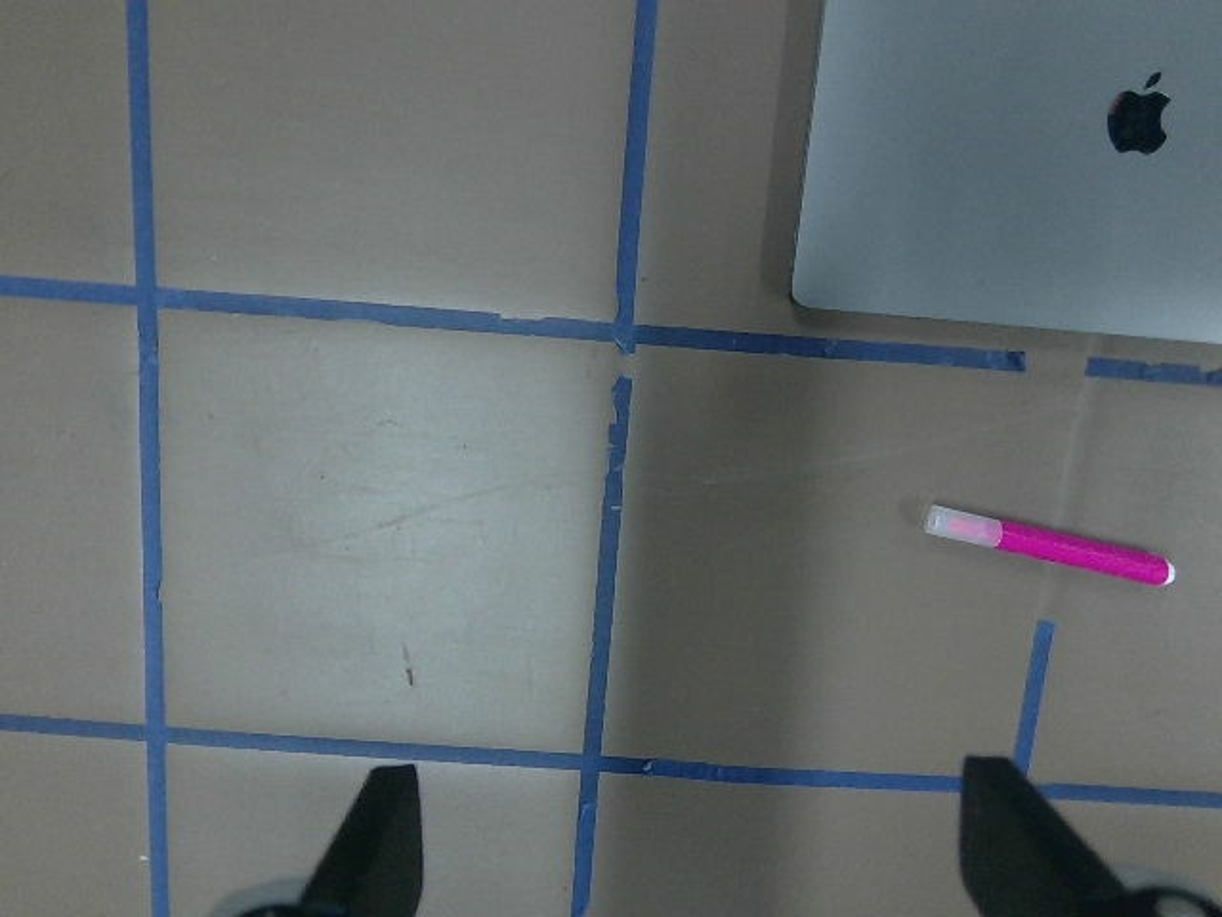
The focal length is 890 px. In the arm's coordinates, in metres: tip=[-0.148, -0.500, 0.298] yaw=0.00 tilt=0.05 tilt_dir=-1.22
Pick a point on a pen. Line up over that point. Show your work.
Pen: pixel (948, 524)
Going straight down, the gripper lands at: (634, 480)
Offset right in the image ≈ 0.163 m
Offset up in the image ≈ -0.026 m
Image right, in the arm's axes = (cos(yaw), sin(yaw)) = (cos(0.00), sin(0.00)) = (1.000, 0.000)
Image up, in the arm's axes = (-sin(yaw), cos(yaw)) = (0.000, 1.000)
Move = offset right · image right + offset up · image up = 0.163 · (1.000, 0.000) + (-0.026) · (0.000, 1.000) = (0.163, -0.026) m
Target = tip + move = (-0.148, -0.500) + (0.163, -0.026) = (0.015, -0.526) m
Distance to move = √(0.163² + (-0.026)²) = 0.165 m
Lined up already (within 0.02 m)? 0.165 ≥ 0.02, so no
